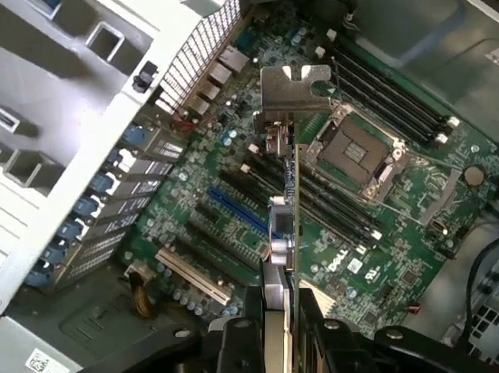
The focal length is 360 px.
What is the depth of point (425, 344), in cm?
9.6
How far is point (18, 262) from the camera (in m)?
0.22
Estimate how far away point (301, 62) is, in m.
0.36
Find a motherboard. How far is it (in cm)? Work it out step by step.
Pixel: (400, 176)
Edges: (195, 127), (433, 278)
Size in the image = √((433 − 195)² + (278 − 127)²) = 282 px
Real size ≈ 28.9 cm
Depth = focal length × real size / size in the image = 360 × 28.9 / 282 = 36.9 cm
